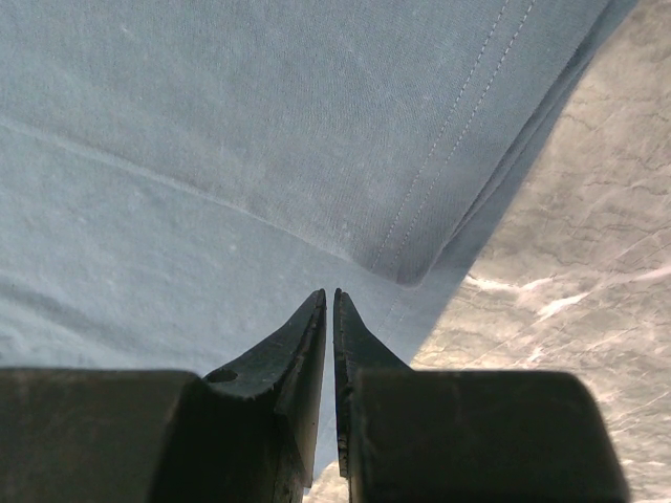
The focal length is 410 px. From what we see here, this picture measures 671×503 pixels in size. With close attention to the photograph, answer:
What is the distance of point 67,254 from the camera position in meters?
0.213

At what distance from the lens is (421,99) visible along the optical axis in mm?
133

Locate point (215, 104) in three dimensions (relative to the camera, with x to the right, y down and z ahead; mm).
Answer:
(-46, -52, 147)

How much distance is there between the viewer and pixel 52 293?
240mm

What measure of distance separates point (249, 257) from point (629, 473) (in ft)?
0.817

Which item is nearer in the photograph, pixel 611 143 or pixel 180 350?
pixel 611 143

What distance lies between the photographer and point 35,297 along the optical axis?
24.5 centimetres

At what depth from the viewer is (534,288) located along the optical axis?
170mm

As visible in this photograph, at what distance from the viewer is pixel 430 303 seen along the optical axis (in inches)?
7.34

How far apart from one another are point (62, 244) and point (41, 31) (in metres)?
0.107

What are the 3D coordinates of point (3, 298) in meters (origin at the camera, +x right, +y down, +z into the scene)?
(-0.211, 0.030, 0.253)

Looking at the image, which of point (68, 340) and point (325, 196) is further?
point (68, 340)

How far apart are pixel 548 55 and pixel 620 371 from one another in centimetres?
15.0

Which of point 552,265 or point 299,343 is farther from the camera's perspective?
point 552,265

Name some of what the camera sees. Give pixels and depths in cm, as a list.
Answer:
- flat cloth (210, 157): 16.1 cm

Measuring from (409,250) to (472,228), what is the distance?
0.088 feet

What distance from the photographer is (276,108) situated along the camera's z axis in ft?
0.472

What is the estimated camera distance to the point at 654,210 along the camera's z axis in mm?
140
